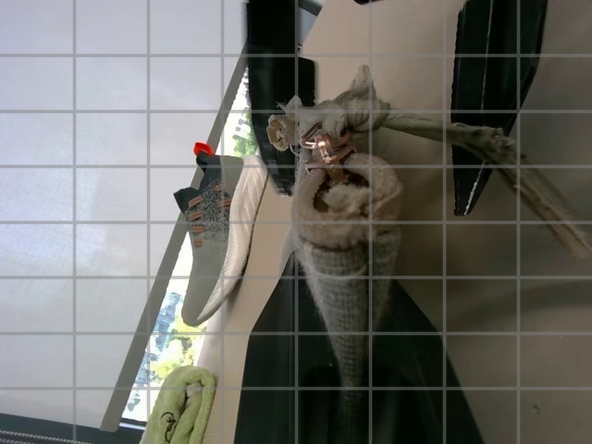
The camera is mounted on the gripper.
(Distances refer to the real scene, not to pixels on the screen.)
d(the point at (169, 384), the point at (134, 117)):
21.0 inches.
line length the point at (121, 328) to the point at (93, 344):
2.0 inches.
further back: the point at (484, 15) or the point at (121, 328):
The point at (121, 328).
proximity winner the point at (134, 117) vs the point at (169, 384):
The point at (169, 384).
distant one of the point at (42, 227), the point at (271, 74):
The point at (42, 227).
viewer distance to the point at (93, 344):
25.4 inches.
